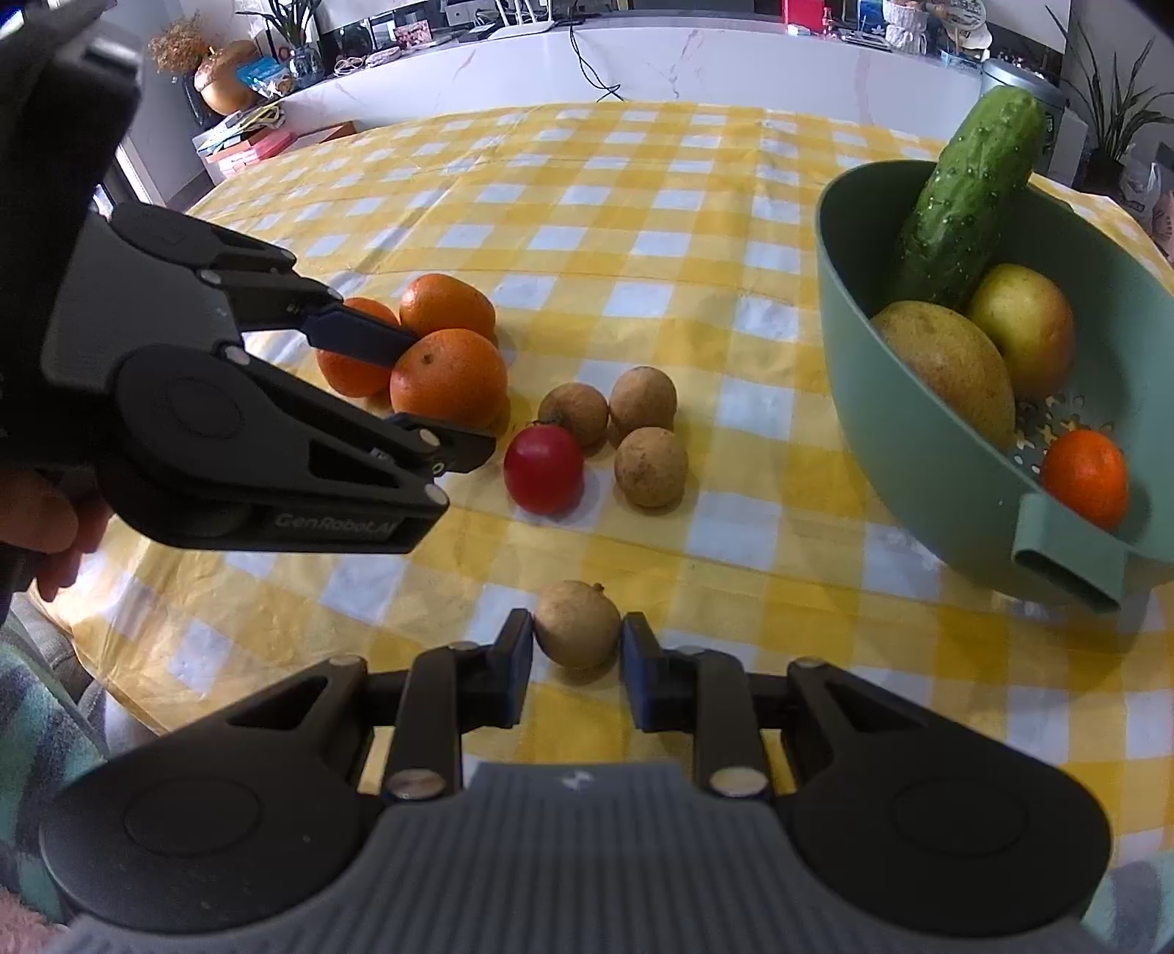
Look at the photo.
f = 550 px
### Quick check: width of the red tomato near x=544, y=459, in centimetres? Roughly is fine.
3 centimetres

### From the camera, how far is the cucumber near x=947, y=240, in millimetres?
159 millimetres

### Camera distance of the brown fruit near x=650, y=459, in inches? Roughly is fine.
7 inches

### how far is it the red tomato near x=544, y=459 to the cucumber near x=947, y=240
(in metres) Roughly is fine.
0.18 metres

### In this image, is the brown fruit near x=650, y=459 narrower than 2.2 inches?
yes

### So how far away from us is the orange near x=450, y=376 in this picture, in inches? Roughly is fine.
7 inches

